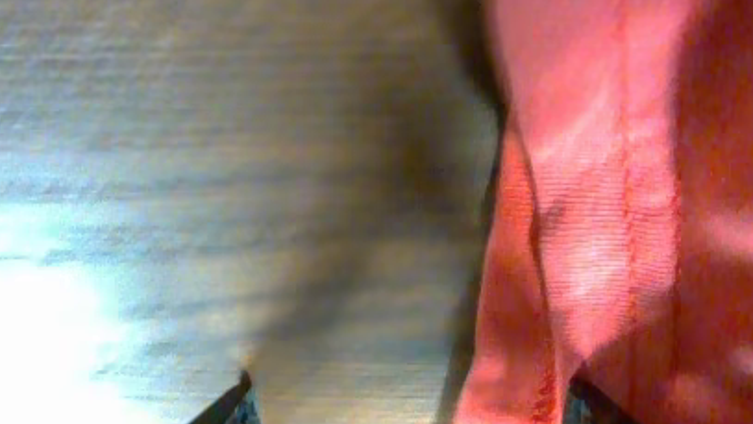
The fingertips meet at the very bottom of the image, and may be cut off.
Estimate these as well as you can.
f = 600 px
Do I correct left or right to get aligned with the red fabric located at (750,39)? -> right
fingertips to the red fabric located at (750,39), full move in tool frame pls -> right 4.3 cm; up 5.7 cm; forward 0.6 cm
